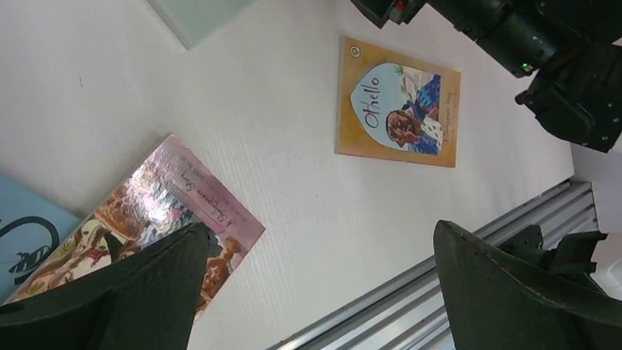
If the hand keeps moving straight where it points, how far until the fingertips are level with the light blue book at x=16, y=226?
approx. 2.9 inches
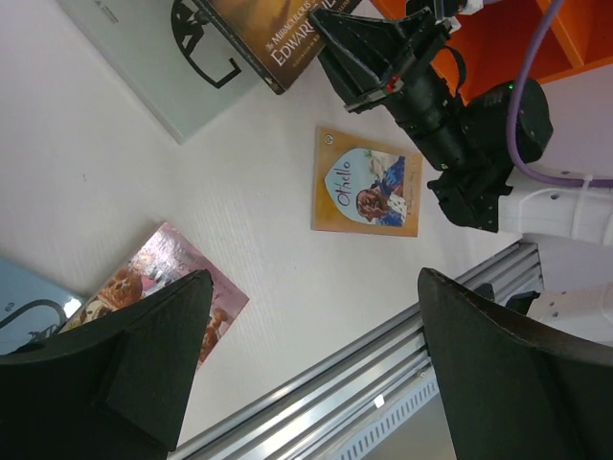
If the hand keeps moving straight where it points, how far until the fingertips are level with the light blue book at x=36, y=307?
approx. 2.3 inches
